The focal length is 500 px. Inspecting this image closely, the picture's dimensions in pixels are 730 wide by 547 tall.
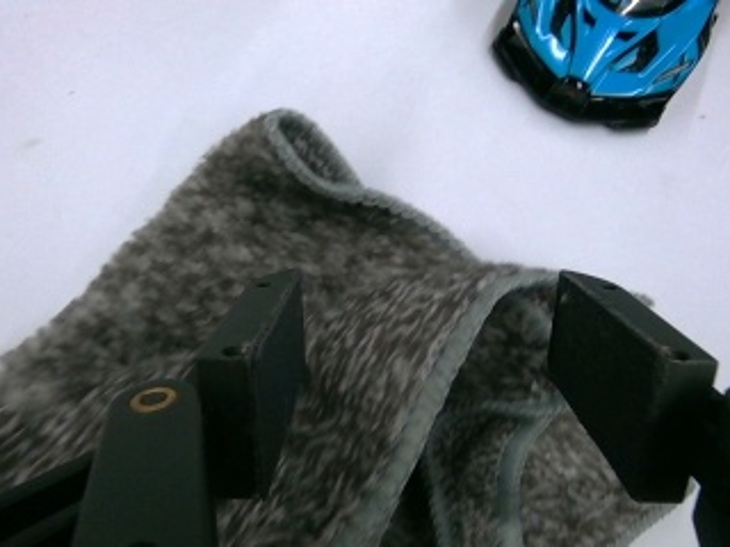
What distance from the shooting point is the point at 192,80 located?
0.175 metres

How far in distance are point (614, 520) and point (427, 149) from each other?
12.5 cm

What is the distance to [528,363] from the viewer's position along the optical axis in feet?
0.394

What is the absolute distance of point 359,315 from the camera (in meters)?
0.112

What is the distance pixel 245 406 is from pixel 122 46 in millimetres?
163

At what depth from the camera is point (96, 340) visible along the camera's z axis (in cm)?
13.1

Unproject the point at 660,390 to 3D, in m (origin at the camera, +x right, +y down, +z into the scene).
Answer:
(0.041, 0.016, 0.067)

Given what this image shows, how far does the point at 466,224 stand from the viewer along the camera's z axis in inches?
6.43

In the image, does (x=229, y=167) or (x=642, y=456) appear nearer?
(x=642, y=456)

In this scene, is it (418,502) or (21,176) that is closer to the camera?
(418,502)

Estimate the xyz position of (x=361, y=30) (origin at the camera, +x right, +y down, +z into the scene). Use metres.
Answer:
(-0.001, -0.092, 0.186)

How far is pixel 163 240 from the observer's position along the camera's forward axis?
139 mm

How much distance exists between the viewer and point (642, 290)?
0.522 feet

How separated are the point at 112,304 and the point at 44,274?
1.35 inches

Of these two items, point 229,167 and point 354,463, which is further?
point 229,167

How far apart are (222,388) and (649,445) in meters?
0.061

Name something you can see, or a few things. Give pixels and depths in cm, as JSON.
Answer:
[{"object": "grey cloth", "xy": [359, 343], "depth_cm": 10.8}]

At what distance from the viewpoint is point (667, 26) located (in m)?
0.174
